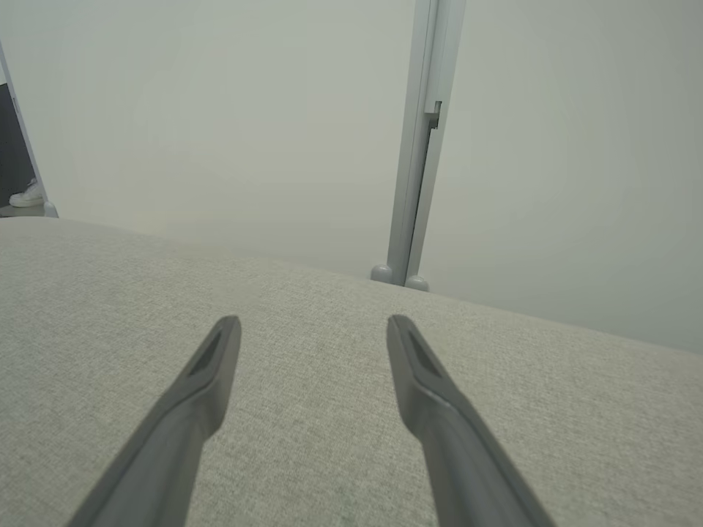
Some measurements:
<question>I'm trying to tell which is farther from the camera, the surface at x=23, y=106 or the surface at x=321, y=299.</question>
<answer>The surface at x=23, y=106.</answer>
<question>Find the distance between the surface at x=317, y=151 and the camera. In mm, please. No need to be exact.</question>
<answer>Roughly 634 millimetres.</answer>
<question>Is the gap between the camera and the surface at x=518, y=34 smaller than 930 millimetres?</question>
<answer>Yes.</answer>
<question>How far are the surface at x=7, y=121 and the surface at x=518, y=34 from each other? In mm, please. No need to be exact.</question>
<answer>Roughly 2083 millimetres.</answer>
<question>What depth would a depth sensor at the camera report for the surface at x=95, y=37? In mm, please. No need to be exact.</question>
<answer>Roughly 693 millimetres.</answer>
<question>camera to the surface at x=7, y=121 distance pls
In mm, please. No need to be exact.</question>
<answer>Roughly 1489 millimetres.</answer>
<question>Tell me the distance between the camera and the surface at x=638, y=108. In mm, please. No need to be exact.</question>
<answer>Roughly 464 millimetres.</answer>
